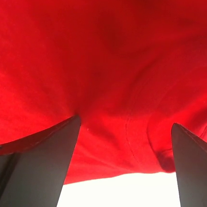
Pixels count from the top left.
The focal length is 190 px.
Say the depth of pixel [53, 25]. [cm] 10.9 cm
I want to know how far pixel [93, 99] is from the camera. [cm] 13.9 cm
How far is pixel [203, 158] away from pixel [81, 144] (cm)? 10.6 cm
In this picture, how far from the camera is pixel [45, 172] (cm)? 9.7 cm
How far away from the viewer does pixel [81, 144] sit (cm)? 16.6 cm
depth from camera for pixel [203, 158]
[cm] 8.5 cm
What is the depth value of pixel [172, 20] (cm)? 10.6 cm
